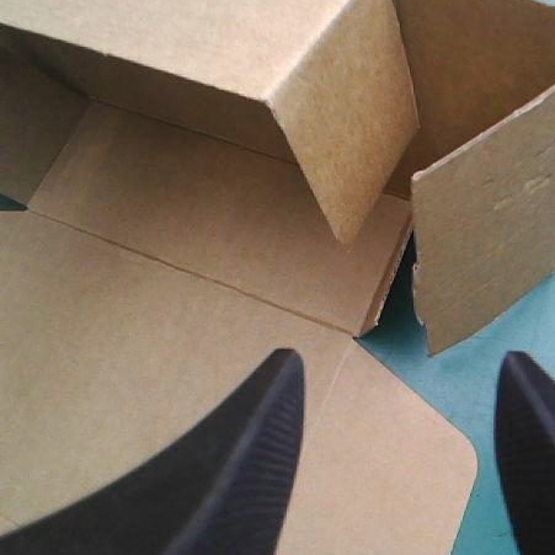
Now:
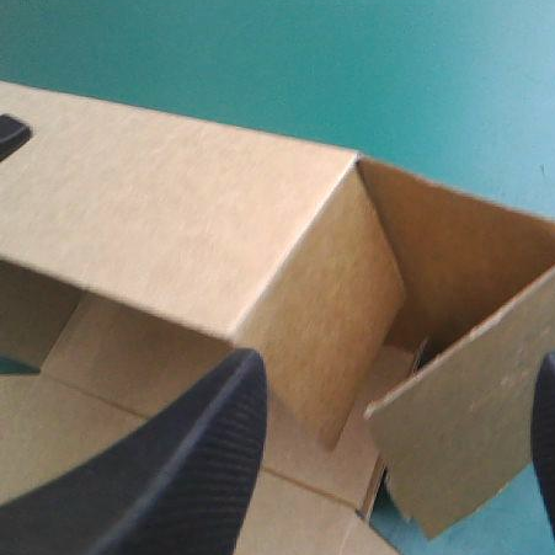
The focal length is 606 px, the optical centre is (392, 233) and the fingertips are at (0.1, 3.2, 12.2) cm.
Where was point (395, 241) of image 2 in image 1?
[413, 63]
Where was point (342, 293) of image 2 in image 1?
[365, 97]
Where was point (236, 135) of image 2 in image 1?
out of view
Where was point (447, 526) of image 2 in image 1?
[448, 344]
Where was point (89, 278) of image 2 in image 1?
[109, 47]
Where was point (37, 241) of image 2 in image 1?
[47, 13]
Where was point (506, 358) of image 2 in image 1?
[536, 155]
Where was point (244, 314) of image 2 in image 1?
[278, 83]
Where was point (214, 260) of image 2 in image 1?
[242, 37]
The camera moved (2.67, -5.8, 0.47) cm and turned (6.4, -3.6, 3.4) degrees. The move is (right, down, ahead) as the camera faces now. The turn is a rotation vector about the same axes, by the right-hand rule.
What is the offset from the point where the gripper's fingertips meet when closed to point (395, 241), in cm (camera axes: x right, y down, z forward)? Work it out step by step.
Match in image 1: (413, 63)
Lens distortion: small
Corrected for the turn = (413, 63) rotated by (-6.4, 3.6, -3.4) degrees = (442, 132)
Disparity in y = 132 − 241 = -109 px
Pixels from centre = 132 − 233 = -101 px
Depth = (focal length × move down − pixels from centre × move ahead) ÷ disparity = (606 × (-5.8) − (-101) × 0.47) ÷ (-109) = (-3514.8 − (-47.47)) ÷ (-109) = -3467.33 ÷ (-109) = 31.8 cm
Right of the camera = (x − centre x) × depth ÷ focal length = (395 − 392) × 31.8 ÷ 606 = 0.2 cm
Down from the camera = (y − centre y) × depth ÷ focal length = (241 − 233) × 31.8 ÷ 606 = 0.4 cm
From the fingertips = (right, down, depth) − fingertips = (0.2, 0.4, 31.8) − (0.1, 3.2, 12.2) = (0.1, -2.8, 19.6) cm
Between the fingers? no
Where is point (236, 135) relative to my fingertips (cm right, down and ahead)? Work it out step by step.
Match in image 1: out of view, so can't triangulate
Depth ≈ 29.0 cm
Right of the camera = (x − centre x) × depth ÷ focal length = (236 − 392) × 29.0 ÷ 606 = -7.5 cm
Down from the camera = (y − centre y) × depth ÷ focal length = (135 − 233) × 29.0 ÷ 606 = -4.7 cm
From the fingertips = (right, down, depth) − fingertips = (-7.5, -4.7, 29.0) − (0.1, 3.2, 12.2) = (-7.6, -7.9, 16.8) cm
Between the fingers? no
